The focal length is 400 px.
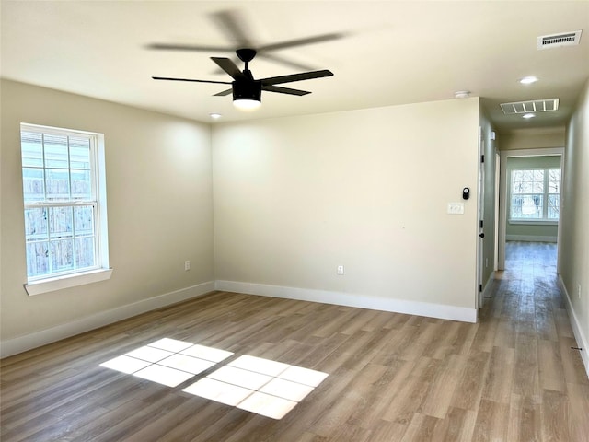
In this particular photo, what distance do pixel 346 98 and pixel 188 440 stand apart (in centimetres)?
350

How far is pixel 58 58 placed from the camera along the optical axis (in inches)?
117

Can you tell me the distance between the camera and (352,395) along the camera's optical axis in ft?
9.21

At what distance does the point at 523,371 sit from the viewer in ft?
10.4

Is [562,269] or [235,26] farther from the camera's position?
[562,269]

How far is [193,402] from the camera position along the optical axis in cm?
272

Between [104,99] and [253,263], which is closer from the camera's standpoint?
[104,99]

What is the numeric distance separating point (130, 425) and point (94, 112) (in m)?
3.18

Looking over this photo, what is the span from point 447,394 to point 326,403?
2.87ft

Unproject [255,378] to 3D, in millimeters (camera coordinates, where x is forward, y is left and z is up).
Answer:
(3070, 302, -1220)

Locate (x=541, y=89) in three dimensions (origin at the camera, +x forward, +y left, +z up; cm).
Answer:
(397, -247, 131)

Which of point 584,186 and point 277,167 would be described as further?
point 277,167

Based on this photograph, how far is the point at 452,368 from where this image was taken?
323 cm

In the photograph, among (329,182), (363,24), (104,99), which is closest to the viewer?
(363,24)

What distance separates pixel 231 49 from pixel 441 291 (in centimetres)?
343

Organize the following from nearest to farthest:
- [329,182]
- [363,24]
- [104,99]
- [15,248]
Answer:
[363,24] < [15,248] < [104,99] < [329,182]

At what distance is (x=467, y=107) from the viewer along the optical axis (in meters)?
4.32

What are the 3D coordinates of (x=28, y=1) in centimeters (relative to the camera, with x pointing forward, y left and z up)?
(209, 140, 115)

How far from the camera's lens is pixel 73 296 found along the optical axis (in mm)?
4062

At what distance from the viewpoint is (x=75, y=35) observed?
254 cm

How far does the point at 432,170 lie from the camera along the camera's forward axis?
455cm

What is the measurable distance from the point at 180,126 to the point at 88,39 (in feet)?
8.93

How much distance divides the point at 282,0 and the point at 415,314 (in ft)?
12.3
